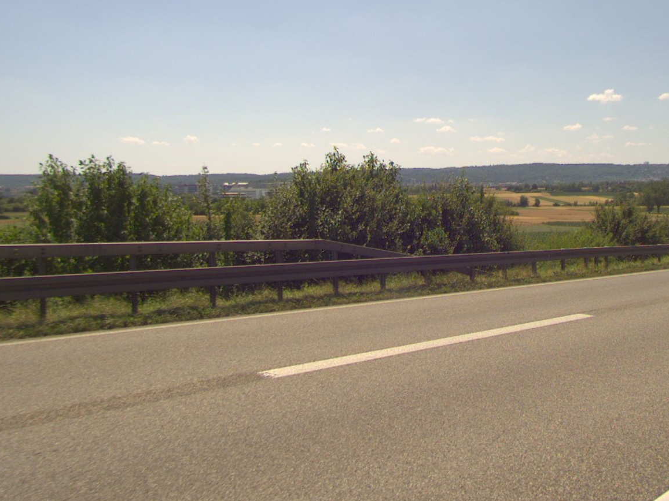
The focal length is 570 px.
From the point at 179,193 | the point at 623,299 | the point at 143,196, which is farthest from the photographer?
the point at 179,193

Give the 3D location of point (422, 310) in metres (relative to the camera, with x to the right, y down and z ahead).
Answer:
(1.52, 0.99, 9.79)

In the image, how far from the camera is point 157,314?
9193 millimetres

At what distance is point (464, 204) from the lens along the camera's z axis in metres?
18.8

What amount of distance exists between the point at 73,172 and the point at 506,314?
963cm

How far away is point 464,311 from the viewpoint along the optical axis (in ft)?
31.5

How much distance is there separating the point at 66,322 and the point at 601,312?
8.33m

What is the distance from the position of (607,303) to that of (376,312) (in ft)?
14.4

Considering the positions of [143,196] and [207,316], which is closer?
[207,316]

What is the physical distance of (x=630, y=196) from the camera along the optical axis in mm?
28079

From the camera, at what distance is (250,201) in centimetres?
1653

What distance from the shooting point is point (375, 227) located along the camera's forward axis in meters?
15.3

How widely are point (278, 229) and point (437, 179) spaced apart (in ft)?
22.1

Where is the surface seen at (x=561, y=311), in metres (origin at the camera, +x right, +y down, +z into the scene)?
(3.81, 1.00, 9.42)

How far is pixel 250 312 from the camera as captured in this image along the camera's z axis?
984cm

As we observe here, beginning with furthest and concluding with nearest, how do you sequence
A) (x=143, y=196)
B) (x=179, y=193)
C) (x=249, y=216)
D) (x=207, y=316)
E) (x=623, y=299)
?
(x=249, y=216) > (x=179, y=193) > (x=143, y=196) > (x=623, y=299) > (x=207, y=316)

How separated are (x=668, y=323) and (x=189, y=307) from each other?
24.7 feet

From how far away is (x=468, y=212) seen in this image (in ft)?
59.6

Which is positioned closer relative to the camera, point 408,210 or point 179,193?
point 179,193

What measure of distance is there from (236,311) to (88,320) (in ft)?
7.39

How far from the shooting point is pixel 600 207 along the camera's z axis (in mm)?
29008

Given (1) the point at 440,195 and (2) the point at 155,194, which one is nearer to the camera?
(2) the point at 155,194

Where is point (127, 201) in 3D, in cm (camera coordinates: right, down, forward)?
(-475, -111, 1373)
